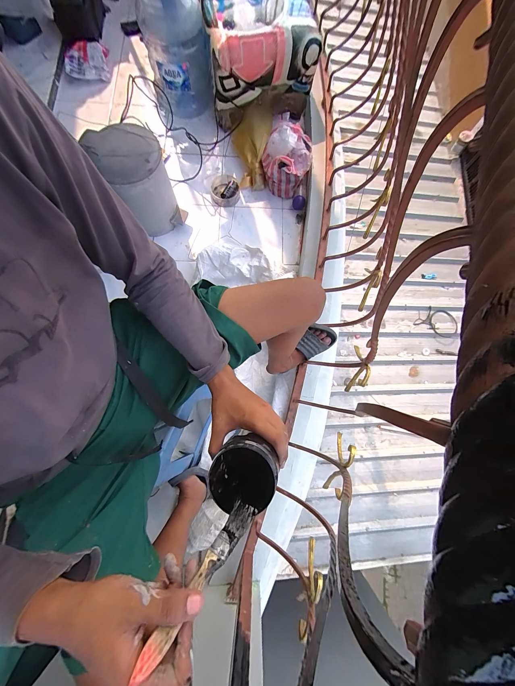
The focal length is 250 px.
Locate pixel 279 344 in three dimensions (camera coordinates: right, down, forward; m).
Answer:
(0.052, 0.002, 0.593)

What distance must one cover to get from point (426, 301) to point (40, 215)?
2721 millimetres

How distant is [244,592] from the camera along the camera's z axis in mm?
582

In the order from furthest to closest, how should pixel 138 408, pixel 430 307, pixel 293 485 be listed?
1. pixel 430 307
2. pixel 293 485
3. pixel 138 408

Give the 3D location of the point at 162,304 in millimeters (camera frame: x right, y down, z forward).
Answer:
(-149, -60, 387)

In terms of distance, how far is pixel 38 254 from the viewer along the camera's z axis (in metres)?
0.225

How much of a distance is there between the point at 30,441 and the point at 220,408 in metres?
0.231

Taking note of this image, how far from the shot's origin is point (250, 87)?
106.0cm

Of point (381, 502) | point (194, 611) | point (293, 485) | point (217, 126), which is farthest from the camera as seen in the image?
point (381, 502)

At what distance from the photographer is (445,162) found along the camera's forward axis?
378 millimetres

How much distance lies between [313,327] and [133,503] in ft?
2.131

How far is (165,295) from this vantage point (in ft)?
1.273

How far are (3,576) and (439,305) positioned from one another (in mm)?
2913

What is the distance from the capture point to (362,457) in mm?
1896

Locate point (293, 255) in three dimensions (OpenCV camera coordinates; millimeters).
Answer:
(168, -410, 1150)

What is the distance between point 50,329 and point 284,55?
1458 millimetres

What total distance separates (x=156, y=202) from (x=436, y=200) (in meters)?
1.013

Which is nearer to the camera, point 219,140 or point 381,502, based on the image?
point 219,140

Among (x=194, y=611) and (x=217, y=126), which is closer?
(x=194, y=611)

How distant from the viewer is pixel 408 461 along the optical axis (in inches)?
76.03

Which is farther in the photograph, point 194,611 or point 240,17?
point 240,17

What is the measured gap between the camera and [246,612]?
531mm

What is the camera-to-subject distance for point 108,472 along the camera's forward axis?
16.12 inches
